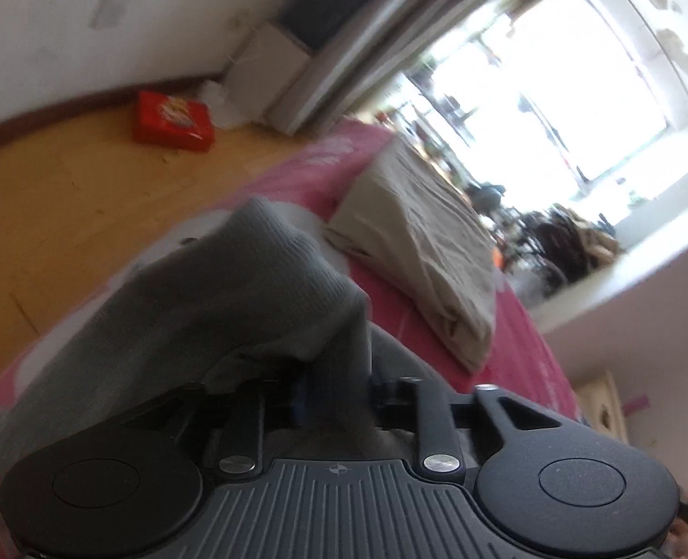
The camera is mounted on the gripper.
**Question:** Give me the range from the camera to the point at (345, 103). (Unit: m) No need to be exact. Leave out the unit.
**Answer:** 1.32

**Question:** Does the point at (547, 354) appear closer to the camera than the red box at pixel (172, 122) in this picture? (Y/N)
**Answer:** Y

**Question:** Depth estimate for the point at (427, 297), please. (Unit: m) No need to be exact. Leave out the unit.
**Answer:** 0.31

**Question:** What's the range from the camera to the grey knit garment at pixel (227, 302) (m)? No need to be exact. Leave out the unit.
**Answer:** 0.10

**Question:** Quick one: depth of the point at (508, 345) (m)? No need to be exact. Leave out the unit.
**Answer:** 0.48

